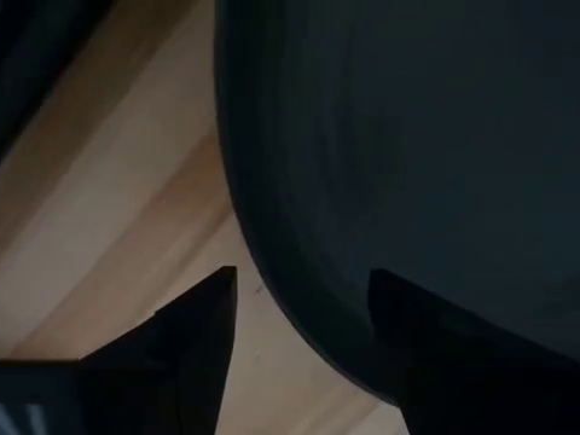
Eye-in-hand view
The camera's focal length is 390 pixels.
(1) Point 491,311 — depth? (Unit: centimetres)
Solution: 15.0 cm
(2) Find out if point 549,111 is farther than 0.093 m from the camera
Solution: Yes
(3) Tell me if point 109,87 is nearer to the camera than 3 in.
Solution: No
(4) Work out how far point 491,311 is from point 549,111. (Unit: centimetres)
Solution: 7.3 cm
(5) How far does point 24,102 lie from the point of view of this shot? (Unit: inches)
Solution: 3.9 in
